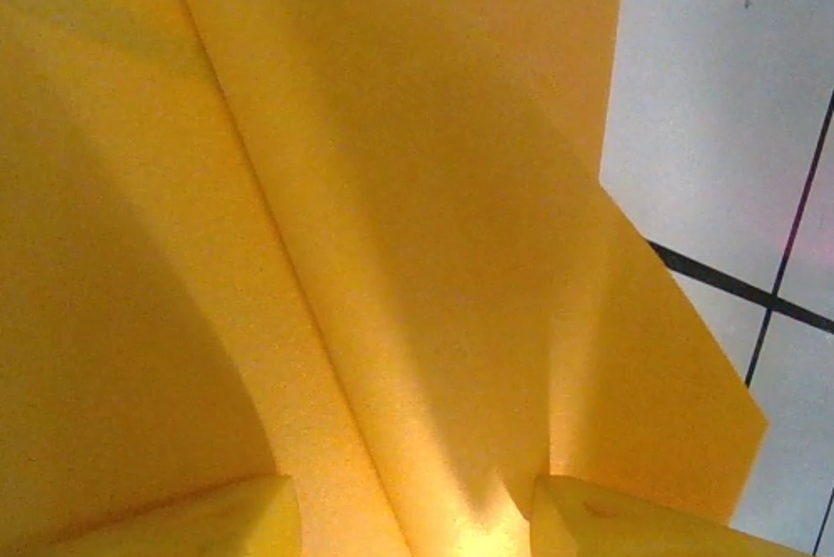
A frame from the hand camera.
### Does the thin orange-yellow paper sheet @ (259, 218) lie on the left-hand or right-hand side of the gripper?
left

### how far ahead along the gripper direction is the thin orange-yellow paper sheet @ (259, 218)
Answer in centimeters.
around 0.8 centimeters

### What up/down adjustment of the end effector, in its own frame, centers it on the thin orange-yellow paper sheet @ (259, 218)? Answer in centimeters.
4.1 centimeters up

